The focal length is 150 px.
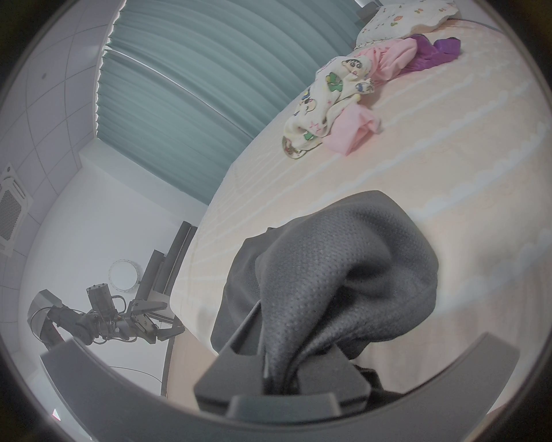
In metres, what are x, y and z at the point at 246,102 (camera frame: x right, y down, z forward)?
(-0.285, -1.185, 1.226)

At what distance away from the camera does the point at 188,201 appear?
2.362 metres

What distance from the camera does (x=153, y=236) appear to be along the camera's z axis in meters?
2.060

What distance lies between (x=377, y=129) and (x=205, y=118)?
181.8 cm

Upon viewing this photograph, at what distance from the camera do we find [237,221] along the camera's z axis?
1.444 feet

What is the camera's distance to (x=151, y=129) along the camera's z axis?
142.6 cm

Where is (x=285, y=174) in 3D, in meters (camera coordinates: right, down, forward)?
(0.023, -0.111, 0.342)

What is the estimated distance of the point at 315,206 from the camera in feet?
0.693

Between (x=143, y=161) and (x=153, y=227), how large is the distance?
1.121 metres

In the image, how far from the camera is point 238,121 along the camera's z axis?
4.567 ft

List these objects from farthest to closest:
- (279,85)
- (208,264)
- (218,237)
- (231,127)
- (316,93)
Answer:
(231,127) > (279,85) > (218,237) > (208,264) > (316,93)

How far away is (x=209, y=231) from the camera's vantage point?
681mm

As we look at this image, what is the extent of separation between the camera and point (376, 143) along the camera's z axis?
0.559ft

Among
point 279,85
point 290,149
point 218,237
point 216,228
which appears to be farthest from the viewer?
point 279,85

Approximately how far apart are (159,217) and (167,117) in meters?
1.637

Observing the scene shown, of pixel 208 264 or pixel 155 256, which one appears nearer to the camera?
pixel 208 264

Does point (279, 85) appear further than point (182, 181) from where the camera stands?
No

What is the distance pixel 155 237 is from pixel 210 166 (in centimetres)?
152.7

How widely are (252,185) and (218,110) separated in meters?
1.418

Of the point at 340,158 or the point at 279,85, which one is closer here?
the point at 340,158

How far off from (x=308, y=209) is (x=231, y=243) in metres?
0.250

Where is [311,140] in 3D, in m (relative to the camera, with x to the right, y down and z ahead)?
(0.074, -0.166, 0.279)

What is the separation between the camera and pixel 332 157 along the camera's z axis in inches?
9.23
